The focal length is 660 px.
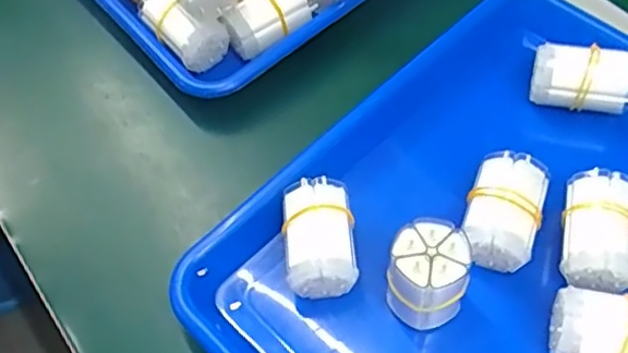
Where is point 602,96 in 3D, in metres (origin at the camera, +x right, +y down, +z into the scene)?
(0.179, -0.050, 0.412)

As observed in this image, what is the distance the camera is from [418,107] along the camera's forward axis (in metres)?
0.438

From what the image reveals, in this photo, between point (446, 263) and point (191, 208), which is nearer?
point (446, 263)

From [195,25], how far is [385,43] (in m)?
0.152

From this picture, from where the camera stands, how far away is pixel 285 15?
1.514 ft

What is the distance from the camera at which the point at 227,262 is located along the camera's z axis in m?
0.388

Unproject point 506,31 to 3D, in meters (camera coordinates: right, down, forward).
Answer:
(0.133, -0.101, 0.459)

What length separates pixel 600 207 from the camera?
14.09 inches

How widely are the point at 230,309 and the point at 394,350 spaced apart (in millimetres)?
96

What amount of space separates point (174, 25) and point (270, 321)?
0.213 m

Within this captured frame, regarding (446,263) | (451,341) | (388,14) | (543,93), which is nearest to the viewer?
(446,263)

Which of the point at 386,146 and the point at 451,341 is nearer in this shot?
the point at 451,341

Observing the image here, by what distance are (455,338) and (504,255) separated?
0.053 m

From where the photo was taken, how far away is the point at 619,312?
32.9cm

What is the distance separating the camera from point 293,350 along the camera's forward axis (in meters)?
0.368

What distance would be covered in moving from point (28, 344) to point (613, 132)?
1.016 meters

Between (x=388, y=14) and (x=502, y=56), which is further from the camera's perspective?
(x=388, y=14)

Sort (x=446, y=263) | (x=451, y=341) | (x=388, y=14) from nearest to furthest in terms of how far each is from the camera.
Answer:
(x=446, y=263) → (x=451, y=341) → (x=388, y=14)

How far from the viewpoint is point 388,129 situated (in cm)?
43.1

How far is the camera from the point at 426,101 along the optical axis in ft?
1.446

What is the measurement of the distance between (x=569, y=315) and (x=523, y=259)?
4.0cm

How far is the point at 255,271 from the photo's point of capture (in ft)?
1.303

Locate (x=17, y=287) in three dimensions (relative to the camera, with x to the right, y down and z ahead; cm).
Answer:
(-52.5, 19.6, 117.7)
